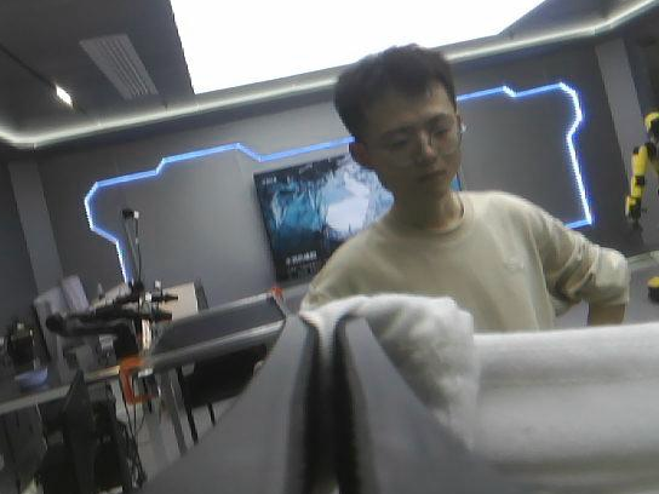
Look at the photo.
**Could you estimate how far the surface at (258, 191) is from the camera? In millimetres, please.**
It's 5204 millimetres away.

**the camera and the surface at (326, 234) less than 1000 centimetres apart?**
yes

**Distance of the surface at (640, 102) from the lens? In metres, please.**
Maybe 5.521 metres.

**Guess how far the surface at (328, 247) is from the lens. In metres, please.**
Around 5.257 metres.

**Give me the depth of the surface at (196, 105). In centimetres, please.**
That's 494.8 centimetres.

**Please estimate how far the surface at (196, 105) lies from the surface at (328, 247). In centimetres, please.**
My estimate is 165.5 centimetres.

